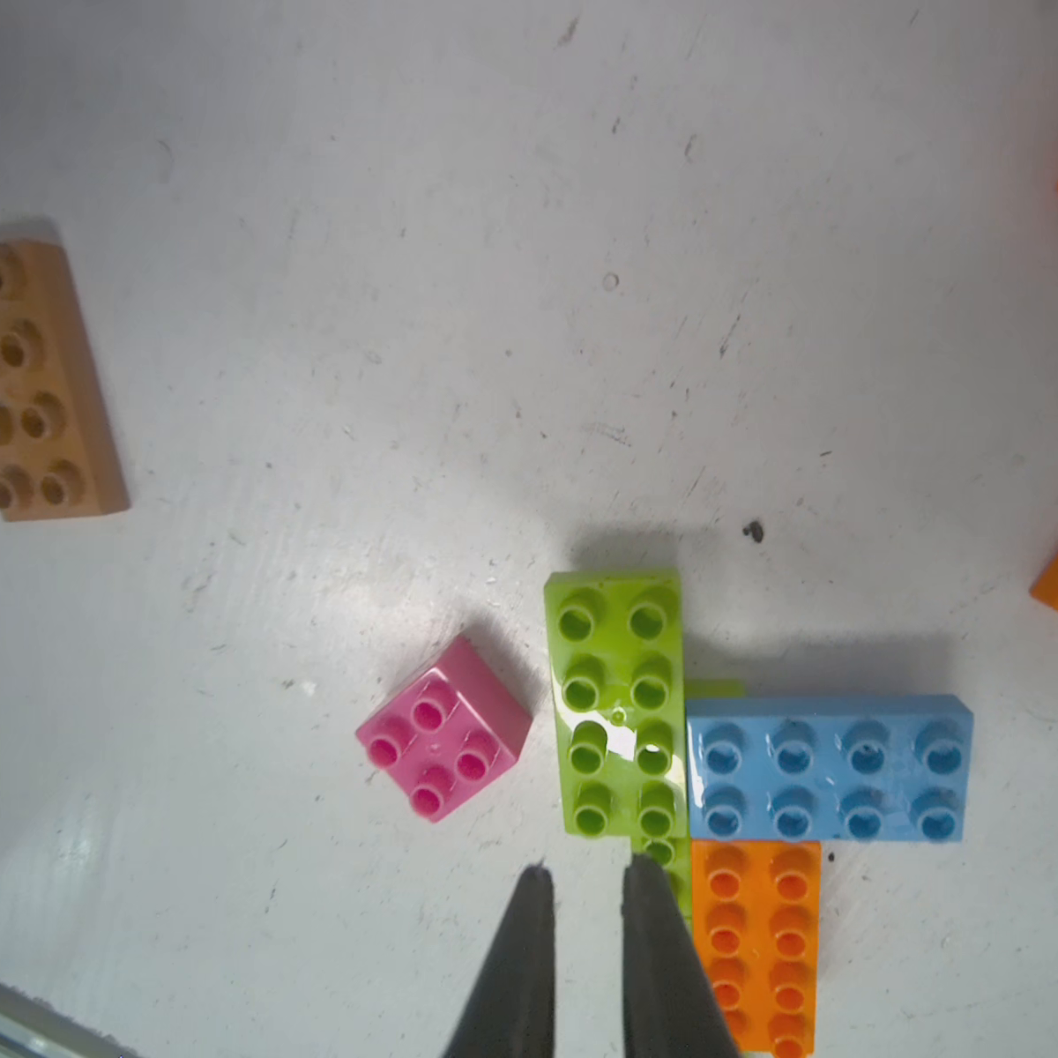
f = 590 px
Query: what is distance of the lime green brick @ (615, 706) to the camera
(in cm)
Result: 14.4 centimetres.
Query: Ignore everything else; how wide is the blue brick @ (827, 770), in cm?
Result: 3.3 centimetres.
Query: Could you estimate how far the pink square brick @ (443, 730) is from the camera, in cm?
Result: 14.9 centimetres.
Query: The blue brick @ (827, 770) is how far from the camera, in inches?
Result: 5.5 inches.
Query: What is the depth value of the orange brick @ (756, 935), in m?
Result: 0.159 metres.
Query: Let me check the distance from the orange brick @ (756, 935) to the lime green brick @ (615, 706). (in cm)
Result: 7.4 centimetres.
